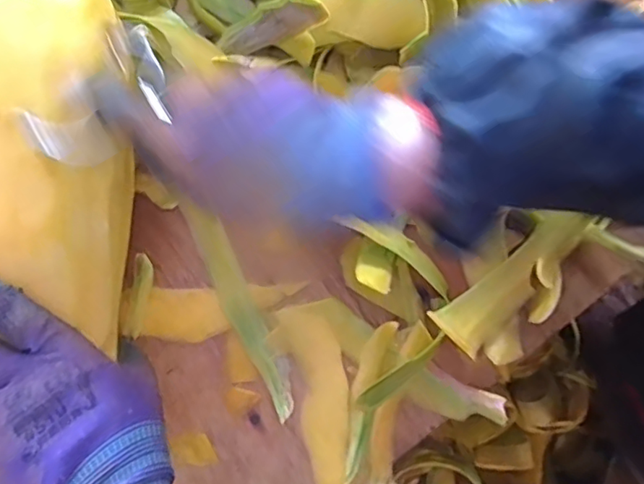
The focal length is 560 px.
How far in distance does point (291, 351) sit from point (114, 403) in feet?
0.43

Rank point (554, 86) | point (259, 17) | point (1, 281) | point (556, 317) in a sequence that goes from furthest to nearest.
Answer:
point (556, 317) > point (259, 17) > point (1, 281) > point (554, 86)

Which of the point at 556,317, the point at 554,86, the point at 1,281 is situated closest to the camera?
the point at 554,86

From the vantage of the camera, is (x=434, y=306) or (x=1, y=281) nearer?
(x=1, y=281)

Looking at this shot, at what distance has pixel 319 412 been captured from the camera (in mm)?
412

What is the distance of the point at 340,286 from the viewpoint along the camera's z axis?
419 mm

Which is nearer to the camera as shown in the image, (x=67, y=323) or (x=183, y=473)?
(x=67, y=323)

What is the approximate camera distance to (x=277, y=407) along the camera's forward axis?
40.6cm

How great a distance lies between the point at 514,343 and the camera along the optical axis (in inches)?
16.62

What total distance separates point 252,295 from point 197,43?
0.626 feet

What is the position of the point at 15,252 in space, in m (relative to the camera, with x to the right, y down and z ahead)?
(-0.171, 0.005, 0.303)

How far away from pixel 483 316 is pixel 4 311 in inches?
12.28

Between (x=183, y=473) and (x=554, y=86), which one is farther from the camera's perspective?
(x=183, y=473)

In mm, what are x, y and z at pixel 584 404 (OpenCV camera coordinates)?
(288, 175, 669)

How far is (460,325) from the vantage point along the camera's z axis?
1.341 feet

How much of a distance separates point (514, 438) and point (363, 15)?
506 mm

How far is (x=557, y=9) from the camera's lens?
0.25m

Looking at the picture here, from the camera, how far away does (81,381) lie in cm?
31.0

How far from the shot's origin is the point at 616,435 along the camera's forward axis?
25.49 inches

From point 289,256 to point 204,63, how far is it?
0.16 m

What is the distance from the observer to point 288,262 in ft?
1.37

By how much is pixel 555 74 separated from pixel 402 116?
0.223 feet

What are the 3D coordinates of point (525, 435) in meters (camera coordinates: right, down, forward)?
(0.223, 0.210, 0.668)
